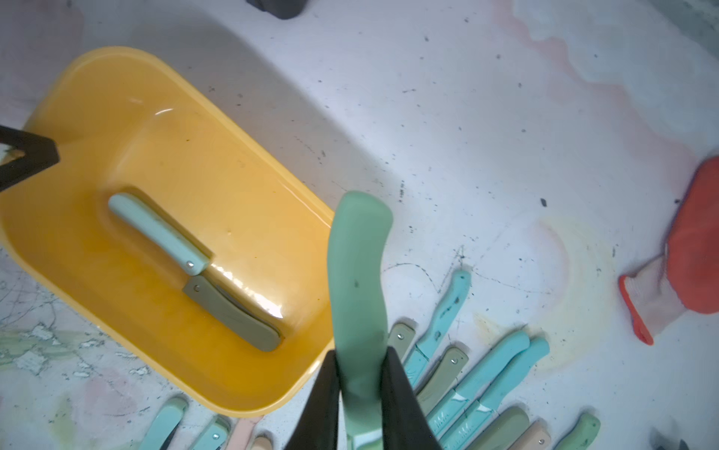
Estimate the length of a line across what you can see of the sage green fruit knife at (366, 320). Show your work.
True size ≈ 1.8 cm
Edges: (332, 319), (387, 321)
Size in the image = √((387 - 332)² + (321 - 319)²) = 55 px
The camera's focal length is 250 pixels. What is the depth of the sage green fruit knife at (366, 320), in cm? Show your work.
Depth = focal length · true size / size in the image = 250 · 1.8 / 55 = 8.2 cm
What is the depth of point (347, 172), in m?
0.236
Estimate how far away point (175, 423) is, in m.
0.248
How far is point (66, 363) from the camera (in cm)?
24.6
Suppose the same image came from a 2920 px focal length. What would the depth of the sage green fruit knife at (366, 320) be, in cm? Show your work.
Depth = focal length · true size / size in the image = 2920 · 1.8 / 55 = 95.6 cm
